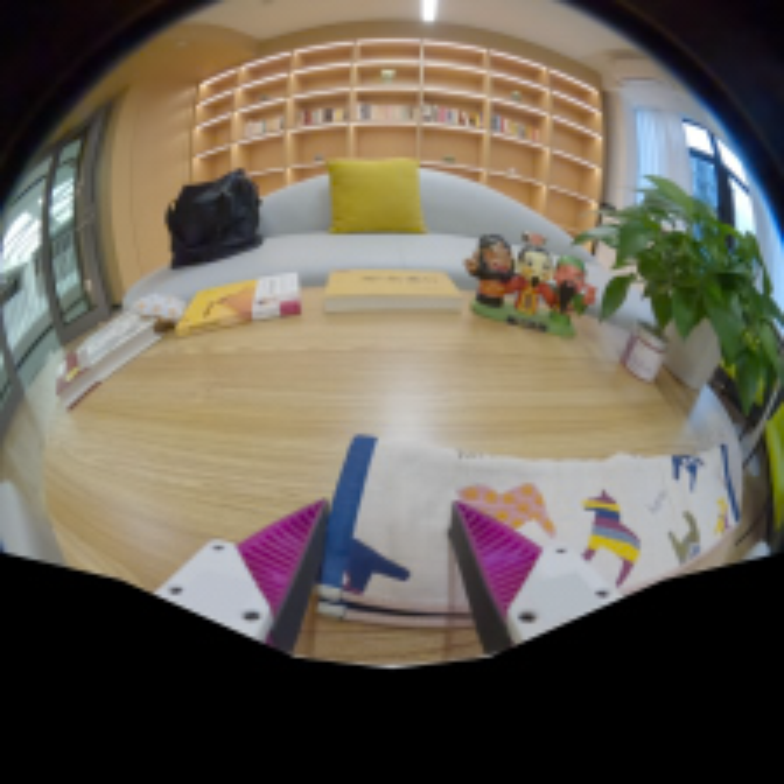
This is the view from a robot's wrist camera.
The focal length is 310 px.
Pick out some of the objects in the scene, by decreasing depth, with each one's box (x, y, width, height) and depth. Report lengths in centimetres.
- grey sofa: [122, 168, 529, 161], 121.2 cm
- yellow pillow: [326, 158, 101, 76], 108.3 cm
- black bag: [164, 168, 98, 102], 77.5 cm
- yellow book: [326, 270, 136, 42], 44.4 cm
- white book: [252, 273, 49, 45], 44.0 cm
- yellow book: [175, 273, 126, 63], 41.8 cm
- colorful cartoon figurine: [466, 234, 48, 74], 40.4 cm
- colorful cartoon figurine: [546, 256, 49, 59], 39.1 cm
- colorful cartoon figurine: [514, 231, 39, 84], 38.9 cm
- small glass jar: [620, 322, 45, 60], 32.2 cm

